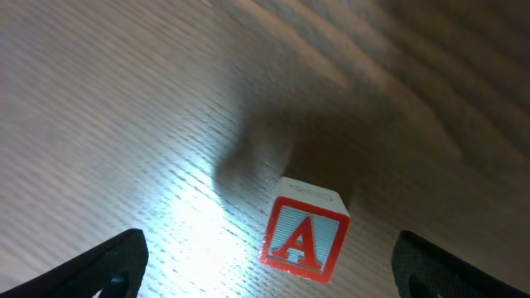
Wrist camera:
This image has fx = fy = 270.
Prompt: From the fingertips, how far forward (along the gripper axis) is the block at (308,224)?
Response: 7 mm.

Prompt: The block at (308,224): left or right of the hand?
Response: Right.

